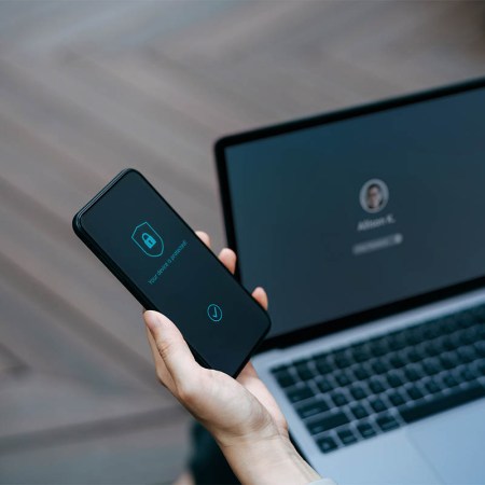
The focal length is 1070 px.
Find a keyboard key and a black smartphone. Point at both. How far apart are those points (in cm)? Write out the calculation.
Keyboard key: at (327, 423), depth ≈ 82.0 cm
Black smartphone: at (171, 272), depth ≈ 78.1 cm
Offset across the image ≈ 16.4 cm
Depth offset = 82.0 - 78.1 = 3.9 cm
Distance = sqrt(offset across the image^2 + depth offset^2) = sqrt(16.4^2 + 3.9^2) = 16.9 cm
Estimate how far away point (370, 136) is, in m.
0.849
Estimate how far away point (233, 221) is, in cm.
83.7
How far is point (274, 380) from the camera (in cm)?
85.3
